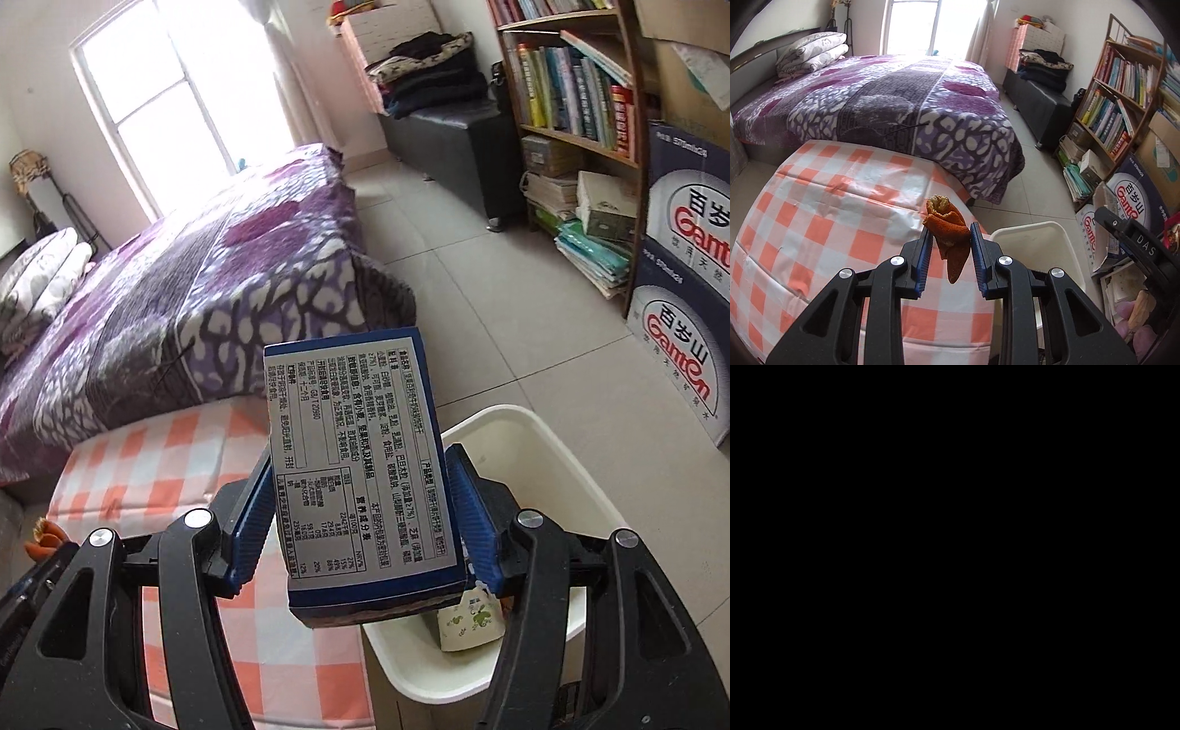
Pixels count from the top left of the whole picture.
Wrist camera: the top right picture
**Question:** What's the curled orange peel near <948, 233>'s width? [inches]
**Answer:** 0.9

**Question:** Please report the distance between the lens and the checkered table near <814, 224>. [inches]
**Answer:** 10.3

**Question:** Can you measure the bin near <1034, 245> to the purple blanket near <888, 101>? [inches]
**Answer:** 23.7

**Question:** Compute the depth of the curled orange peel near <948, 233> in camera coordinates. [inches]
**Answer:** 4.1

